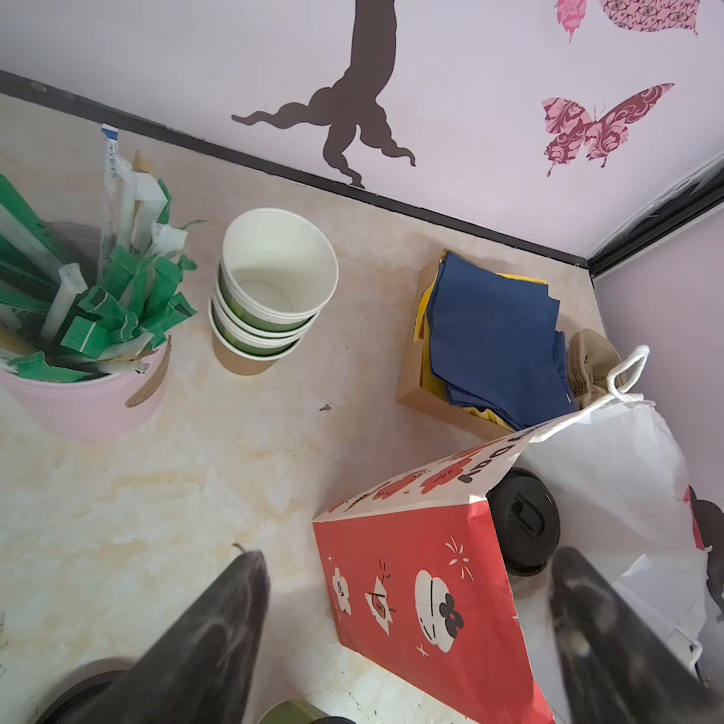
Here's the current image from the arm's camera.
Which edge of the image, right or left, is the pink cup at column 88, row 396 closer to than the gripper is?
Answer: Left
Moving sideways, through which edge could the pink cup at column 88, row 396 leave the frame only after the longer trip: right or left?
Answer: Right
